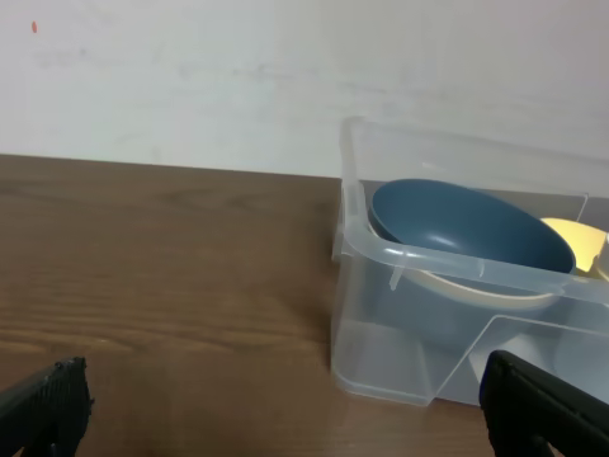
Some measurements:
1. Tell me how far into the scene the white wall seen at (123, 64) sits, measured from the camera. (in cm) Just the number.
51.4
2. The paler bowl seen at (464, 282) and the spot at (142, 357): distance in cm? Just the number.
22.8
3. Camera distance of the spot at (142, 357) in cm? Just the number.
29.7
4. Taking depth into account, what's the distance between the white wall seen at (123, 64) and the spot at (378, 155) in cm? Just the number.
34.4
